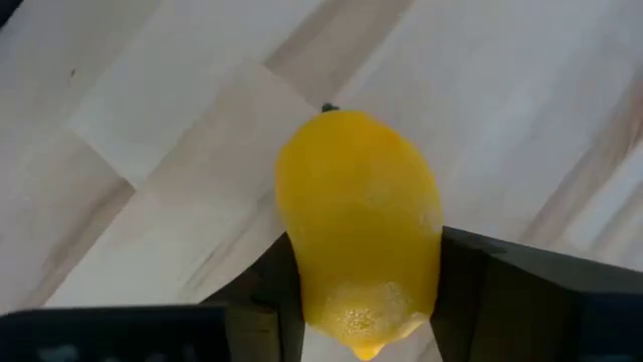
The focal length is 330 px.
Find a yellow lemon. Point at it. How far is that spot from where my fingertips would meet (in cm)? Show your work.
Where the fingertips would meet: at (359, 237), depth ≈ 10.9 cm
Yellow lemon: at (359, 226), depth ≈ 8.0 cm
Forward = object depth - fingertip depth = 8.0 - 10.9 = -2.9 cm
Right of the fingertips ≈ -0.3 cm
Down from the fingertips ≈ -0.7 cm
Total distance = √(forward² + right² + down²) = √((-2.9)² + (-0.3)² + (-0.7)²) = 3.0 cm
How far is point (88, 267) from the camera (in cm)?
12.3
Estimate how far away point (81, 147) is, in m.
0.126
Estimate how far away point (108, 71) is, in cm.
12.6
